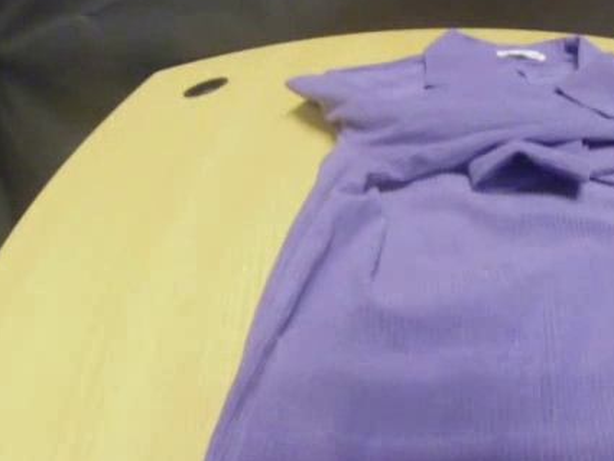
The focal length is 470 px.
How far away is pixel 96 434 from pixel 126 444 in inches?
0.90

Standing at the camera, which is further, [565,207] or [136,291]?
[136,291]

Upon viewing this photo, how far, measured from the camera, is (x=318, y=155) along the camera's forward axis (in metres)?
0.35

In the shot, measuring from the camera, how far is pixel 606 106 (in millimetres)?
296

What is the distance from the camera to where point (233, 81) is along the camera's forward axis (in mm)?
555

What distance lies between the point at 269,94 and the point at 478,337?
392 mm

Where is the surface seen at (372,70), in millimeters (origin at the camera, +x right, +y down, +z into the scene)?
(54, -185, 440)

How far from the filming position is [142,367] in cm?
22.5

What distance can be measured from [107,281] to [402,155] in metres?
0.21

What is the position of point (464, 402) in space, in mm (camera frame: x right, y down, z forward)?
(58, 73, 155)

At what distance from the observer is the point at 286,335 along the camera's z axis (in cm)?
20.2

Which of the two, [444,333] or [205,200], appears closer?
[444,333]

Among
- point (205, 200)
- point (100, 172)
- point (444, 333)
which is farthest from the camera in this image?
point (100, 172)

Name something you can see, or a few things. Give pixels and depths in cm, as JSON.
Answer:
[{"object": "pale wooden worktop", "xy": [81, 357], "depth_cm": 24.4}]

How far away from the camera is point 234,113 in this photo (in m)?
0.46

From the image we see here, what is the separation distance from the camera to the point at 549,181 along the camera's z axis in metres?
0.24

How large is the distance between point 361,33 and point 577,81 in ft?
1.25

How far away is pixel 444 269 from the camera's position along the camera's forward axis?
21.3 centimetres
